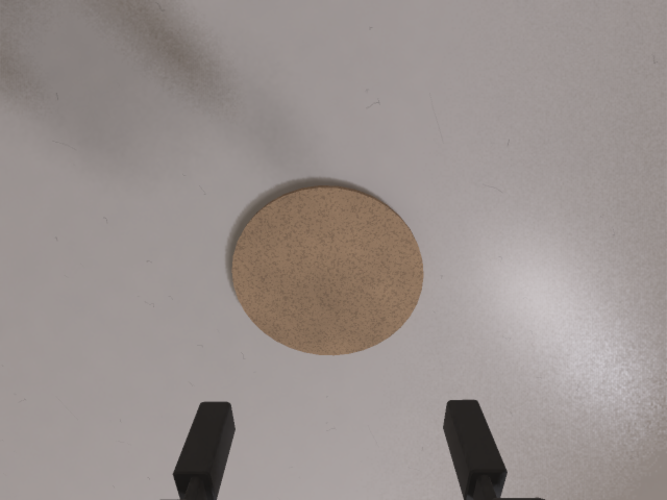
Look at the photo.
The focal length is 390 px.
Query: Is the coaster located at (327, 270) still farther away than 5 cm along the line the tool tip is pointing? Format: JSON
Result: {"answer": true}
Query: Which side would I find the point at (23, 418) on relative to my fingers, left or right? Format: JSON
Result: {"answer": "left"}
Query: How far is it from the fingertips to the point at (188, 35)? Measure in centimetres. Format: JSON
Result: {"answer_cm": 16.6}
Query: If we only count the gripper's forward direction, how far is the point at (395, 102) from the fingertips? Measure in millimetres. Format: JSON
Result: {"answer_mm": 96}
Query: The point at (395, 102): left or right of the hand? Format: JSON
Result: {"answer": "right"}
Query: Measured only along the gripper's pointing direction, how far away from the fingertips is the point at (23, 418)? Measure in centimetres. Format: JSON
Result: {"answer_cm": 10.0}
